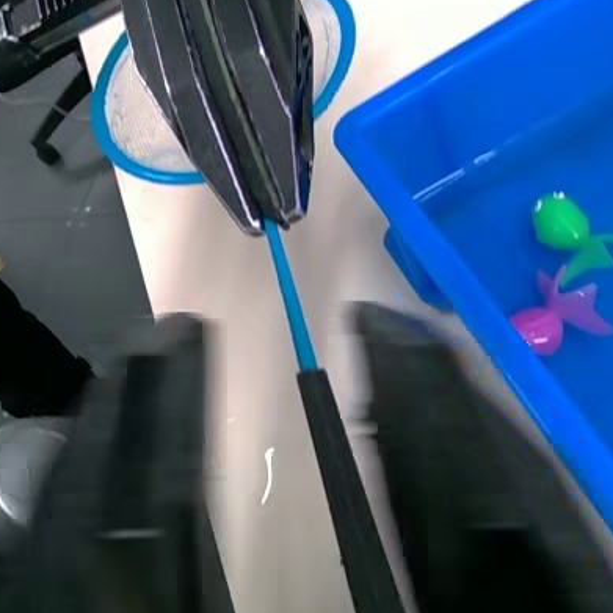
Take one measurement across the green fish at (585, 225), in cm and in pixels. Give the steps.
True size: about 2.9 cm
Edge pixels: (571, 199), (608, 267)
Size in pixels = sqrt((608 - 571)^2 + (267 - 199)^2) = 77 px
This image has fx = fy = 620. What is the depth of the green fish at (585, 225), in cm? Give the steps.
Depth = focal length * true size / size in pixels = 620 * 2.9 / 77 = 23.4 cm
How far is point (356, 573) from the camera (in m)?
0.07
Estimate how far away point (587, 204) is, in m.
0.25
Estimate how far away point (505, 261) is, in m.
0.25
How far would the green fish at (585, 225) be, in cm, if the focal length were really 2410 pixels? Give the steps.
Depth = focal length * true size / size in pixels = 2410 * 2.9 / 77 = 90.8 cm
